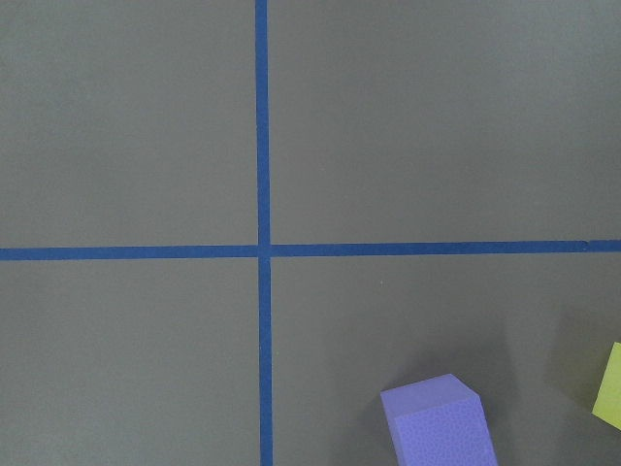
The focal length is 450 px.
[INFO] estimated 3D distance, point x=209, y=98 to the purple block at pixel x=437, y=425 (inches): 12.0
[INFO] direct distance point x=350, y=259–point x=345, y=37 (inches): 7.3
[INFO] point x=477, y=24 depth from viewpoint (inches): 14.9
